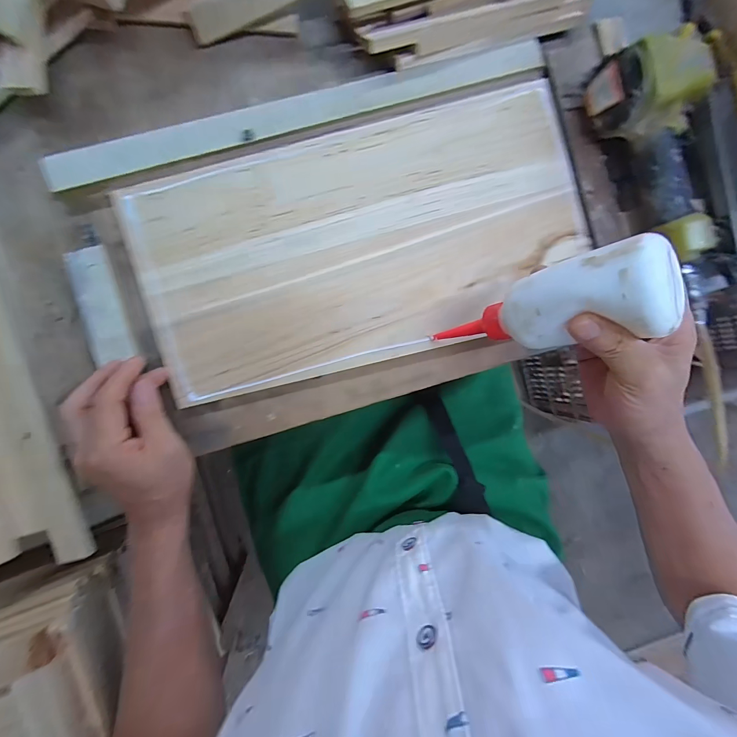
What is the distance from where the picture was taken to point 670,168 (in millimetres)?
324

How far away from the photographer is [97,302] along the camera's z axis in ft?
0.957

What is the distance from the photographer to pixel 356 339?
333 millimetres

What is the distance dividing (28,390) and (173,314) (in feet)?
0.459

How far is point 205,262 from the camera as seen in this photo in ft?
1.034

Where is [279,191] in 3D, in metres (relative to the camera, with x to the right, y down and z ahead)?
(-0.080, -0.160, 0.319)

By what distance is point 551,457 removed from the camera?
1124 millimetres

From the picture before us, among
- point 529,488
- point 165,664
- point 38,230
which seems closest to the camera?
point 165,664

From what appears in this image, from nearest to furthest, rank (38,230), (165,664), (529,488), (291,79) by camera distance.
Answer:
(165,664) < (38,230) < (291,79) < (529,488)

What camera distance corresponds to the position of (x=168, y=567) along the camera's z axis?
283 millimetres

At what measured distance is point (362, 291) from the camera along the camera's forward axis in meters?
0.329

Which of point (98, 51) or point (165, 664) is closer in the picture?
point (165, 664)

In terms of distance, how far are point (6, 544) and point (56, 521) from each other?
4.6 centimetres

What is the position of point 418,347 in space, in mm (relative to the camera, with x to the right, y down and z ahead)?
(48, -20, 341)

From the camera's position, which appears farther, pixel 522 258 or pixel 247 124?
pixel 522 258

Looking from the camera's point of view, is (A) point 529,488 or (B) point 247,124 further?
(A) point 529,488

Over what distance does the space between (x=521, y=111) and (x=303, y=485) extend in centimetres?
45.8

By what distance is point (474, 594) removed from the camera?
0.206 metres

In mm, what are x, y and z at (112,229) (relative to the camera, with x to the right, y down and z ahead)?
(-224, -122, 309)

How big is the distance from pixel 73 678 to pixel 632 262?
18.90 inches

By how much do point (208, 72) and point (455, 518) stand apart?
451 mm

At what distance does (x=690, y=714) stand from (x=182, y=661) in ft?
1.036

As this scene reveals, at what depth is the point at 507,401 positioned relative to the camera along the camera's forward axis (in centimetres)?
47.4
